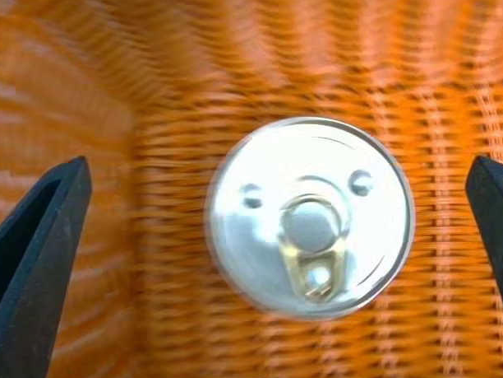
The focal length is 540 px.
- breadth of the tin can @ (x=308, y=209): 73 mm
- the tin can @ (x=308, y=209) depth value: 186 mm
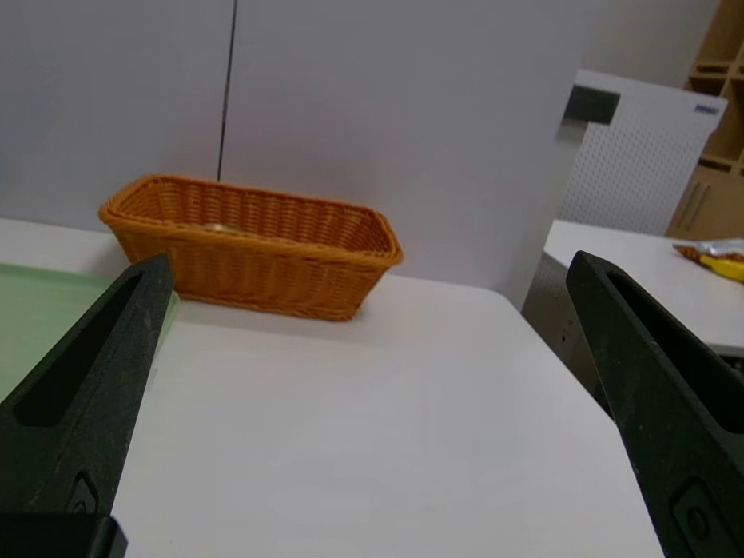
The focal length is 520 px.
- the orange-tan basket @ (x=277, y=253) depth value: 479 mm
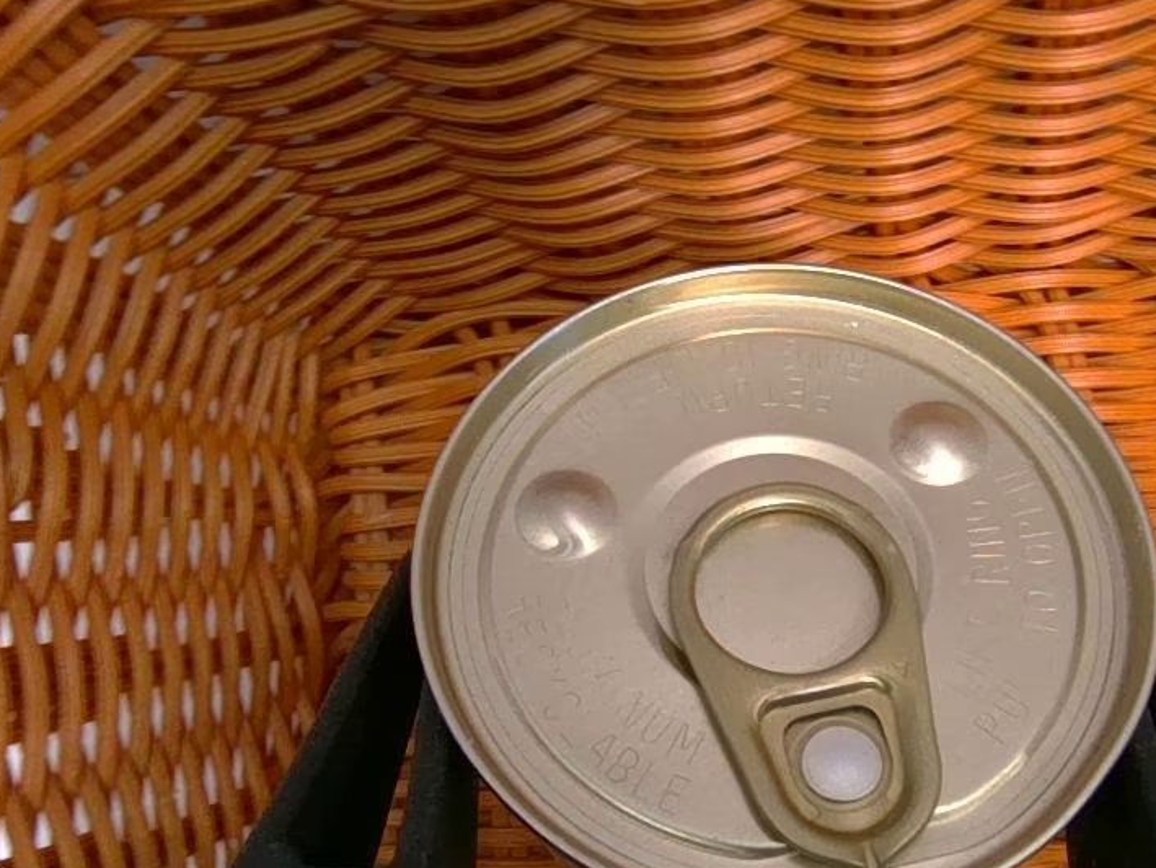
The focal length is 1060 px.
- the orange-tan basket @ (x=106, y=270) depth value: 140 mm
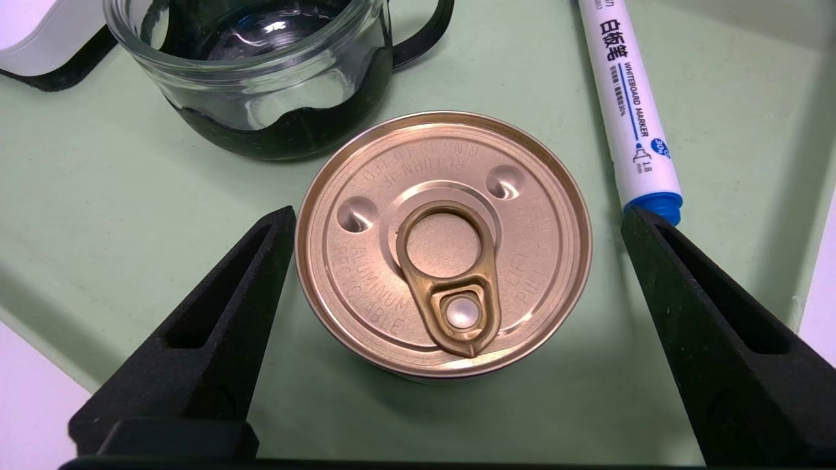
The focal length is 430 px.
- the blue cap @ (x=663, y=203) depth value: 120 mm
